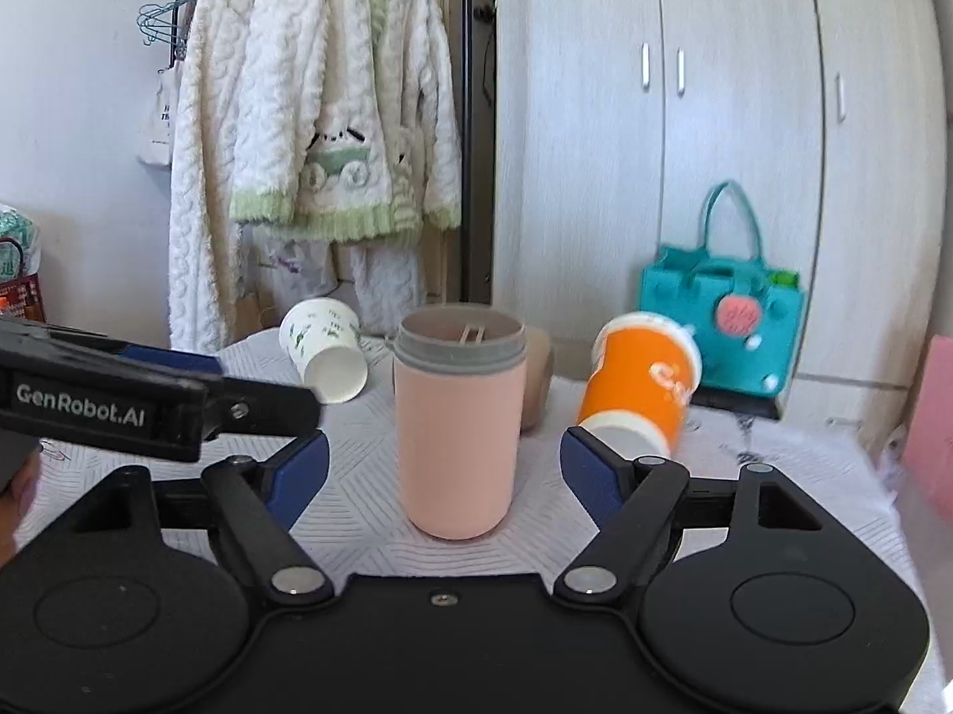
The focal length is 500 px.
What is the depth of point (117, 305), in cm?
123.8
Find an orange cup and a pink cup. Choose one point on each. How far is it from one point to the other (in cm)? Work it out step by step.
Orange cup: at (644, 380), depth ≈ 28.7 cm
Pink cup: at (460, 356), depth ≈ 20.4 cm
Offset in the image plane ≈ 11.9 cm
Depth offset = 28.7 - 20.4 = 8.3 cm
Straight-line distance = √(offset in the image plane² + depth offset²) = √(11.9² + 8.3²) = 14.5 cm
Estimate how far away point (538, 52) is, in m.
0.896
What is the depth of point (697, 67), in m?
0.782
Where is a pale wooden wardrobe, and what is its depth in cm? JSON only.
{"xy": [699, 27], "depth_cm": 75.0}
